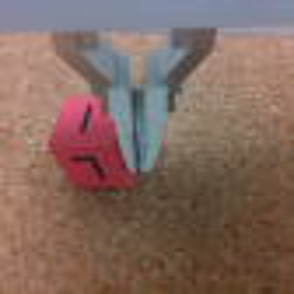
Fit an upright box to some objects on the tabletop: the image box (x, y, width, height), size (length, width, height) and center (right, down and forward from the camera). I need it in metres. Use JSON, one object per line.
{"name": "red block", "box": [49, 94, 87, 95], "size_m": [0.035, 0.032, 0.045], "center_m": [-0.024, 0.001, 0.189]}

